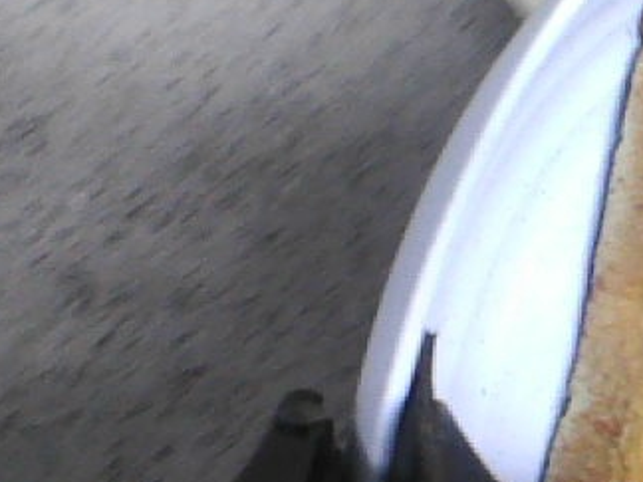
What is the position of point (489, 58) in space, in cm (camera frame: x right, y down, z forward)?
(4.4, -4.7, 25.1)

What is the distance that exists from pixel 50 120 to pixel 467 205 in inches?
5.15

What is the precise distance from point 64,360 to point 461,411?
97 millimetres

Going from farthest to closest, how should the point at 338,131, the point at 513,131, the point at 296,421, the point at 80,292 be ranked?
the point at 338,131 > the point at 80,292 > the point at 513,131 > the point at 296,421

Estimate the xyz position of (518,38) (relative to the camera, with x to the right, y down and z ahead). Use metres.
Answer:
(0.025, -0.025, 0.120)

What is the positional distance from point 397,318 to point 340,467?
0.018 m

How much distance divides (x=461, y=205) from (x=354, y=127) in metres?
0.128

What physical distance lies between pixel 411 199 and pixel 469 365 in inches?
3.68

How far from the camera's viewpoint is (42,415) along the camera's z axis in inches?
8.08

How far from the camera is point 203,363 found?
8.52 inches

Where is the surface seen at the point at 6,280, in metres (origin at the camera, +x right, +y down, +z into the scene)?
(-0.065, 0.008, 0.207)

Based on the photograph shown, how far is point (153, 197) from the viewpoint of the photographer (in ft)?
0.719

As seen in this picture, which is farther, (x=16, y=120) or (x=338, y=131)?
(x=338, y=131)

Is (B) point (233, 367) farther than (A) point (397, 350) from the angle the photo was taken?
Yes

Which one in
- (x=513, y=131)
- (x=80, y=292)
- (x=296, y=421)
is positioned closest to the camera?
(x=296, y=421)

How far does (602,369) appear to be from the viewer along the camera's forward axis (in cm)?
15.4

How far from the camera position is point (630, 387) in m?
0.149

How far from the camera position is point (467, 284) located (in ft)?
0.485

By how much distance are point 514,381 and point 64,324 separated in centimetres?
10.1

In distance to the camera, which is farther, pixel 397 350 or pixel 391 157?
pixel 391 157

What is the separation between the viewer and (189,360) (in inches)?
8.49

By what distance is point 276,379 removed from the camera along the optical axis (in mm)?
220

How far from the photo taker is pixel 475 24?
25.1 centimetres
